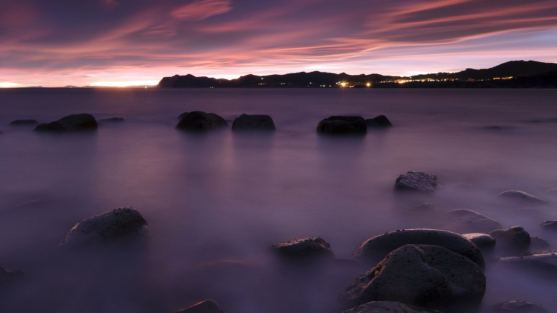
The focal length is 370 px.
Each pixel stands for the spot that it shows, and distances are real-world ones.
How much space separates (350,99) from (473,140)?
150 feet

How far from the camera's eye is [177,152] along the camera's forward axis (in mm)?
10849

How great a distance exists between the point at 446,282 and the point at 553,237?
7.85 ft

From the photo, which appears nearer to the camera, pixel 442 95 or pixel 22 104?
pixel 22 104

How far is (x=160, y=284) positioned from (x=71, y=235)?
1.36 metres

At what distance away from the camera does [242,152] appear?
10737 millimetres

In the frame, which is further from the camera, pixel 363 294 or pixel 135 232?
pixel 135 232

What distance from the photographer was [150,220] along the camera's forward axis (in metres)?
4.94

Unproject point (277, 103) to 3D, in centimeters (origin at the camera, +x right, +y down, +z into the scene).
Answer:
(-38, -626, 4520)

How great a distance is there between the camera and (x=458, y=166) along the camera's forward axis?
372 inches

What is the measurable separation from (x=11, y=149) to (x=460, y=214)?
450 inches

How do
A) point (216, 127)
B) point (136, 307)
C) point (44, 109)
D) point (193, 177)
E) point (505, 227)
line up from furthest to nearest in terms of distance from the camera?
point (44, 109) → point (216, 127) → point (193, 177) → point (505, 227) → point (136, 307)

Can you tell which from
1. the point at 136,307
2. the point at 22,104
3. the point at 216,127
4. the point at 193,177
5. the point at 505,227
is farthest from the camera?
the point at 22,104

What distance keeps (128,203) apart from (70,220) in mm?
1092

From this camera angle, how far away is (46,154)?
947cm

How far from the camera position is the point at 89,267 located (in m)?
3.41

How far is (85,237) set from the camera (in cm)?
378

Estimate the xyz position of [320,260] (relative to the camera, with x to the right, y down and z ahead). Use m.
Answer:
(0.39, 1.04, 3.80)

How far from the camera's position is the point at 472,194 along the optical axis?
6.69 m

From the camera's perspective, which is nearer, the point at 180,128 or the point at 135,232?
the point at 135,232

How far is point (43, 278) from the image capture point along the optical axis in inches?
125

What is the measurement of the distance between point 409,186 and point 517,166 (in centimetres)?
424

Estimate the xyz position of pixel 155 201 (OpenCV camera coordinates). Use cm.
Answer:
(-205, 75, 592)
